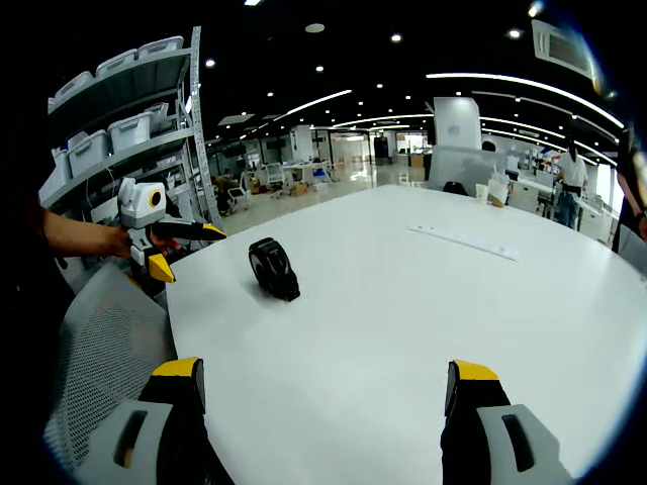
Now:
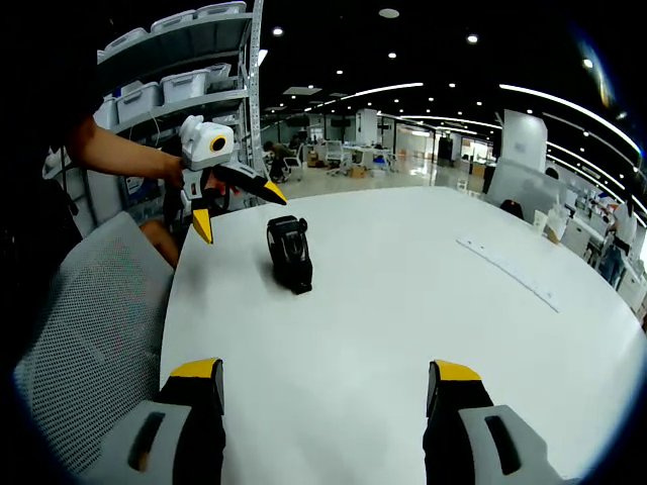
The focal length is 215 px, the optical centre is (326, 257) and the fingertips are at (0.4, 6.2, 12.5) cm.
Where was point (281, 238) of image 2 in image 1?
[266, 257]
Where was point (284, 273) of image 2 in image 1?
[274, 286]
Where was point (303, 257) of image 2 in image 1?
[287, 269]
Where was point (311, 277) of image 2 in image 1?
[297, 284]
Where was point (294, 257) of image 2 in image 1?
[280, 270]
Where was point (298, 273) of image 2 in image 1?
[286, 284]
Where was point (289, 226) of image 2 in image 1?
[270, 246]
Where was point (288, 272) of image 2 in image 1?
[277, 284]
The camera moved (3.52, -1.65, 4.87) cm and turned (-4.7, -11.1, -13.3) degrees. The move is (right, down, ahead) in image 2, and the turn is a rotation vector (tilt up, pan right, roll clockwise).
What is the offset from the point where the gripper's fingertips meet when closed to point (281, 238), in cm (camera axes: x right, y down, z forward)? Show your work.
In image 1: (266, 257)
Lens distortion: small
Without the rotation = (266, 257) rotated by (4.7, 11.1, 13.3) degrees = (312, 231)
Parallax in x = 312 - 281 = 31 px
Pixels from centre = 312 - 326 = -14 px
Depth = (focal length * move right - pixels from centre * move ahead) / parallax = (215 * 3.52 - (-14) * 4.87) / 31 = (756.8 - (-68.18)) / 31 = 824.98 / 31 = 26.6 cm
Right of the camera = (x - centre x) * depth / focal length = (281 - 326) * 26.6 / 215 = -5.6 cm
Down from the camera = (y - centre y) * depth / focal length = (238 - 257) * 26.6 / 215 = -2.4 cm
Offset = (right, down, depth) - fingertips = (-5.6, -2.4, 26.6) - (0.4, 6.2, 12.5) = (-6.0, -8.6, 14.1) cm
Between the fingers? no
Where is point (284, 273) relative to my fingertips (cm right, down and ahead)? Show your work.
In image 1: (274, 286)
Lens distortion: small
Without the rotation = (274, 286) rotated by (4.7, 11.1, 13.3) degrees = (313, 260)
Parallax in x = 313 - 284 = 29 px
Pixels from centre = 313 - 326 = -13 px
Depth = (focal length * move right - pixels from centre * move ahead) / parallax = (215 * 3.52 - (-13) * 4.87) / 29 = (756.8 - (-63.31)) / 29 = 820.11 / 29 = 28.3 cm
Right of the camera = (x - centre x) * depth / focal length = (284 - 326) * 28.3 / 215 = -5.5 cm
Down from the camera = (y - centre y) * depth / focal length = (273 - 257) * 28.3 / 215 = 2.1 cm
Offset = (right, down, depth) - fingertips = (-5.5, 2.1, 28.3) - (0.4, 6.2, 12.5) = (-5.9, -4.1, 15.8) cm
Between the fingers? no
